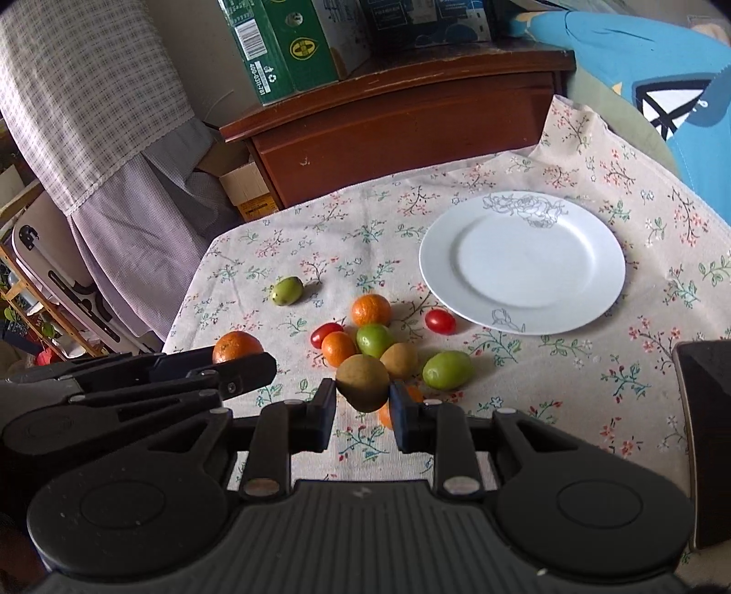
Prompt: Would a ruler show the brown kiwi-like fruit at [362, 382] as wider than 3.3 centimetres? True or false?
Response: false

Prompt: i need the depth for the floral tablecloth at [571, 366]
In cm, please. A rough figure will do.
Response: 21

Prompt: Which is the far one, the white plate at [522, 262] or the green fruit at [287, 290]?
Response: green fruit

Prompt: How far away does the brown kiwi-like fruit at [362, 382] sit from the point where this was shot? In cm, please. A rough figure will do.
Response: 14

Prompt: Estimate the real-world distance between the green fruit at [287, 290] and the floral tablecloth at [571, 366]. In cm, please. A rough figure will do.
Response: 27

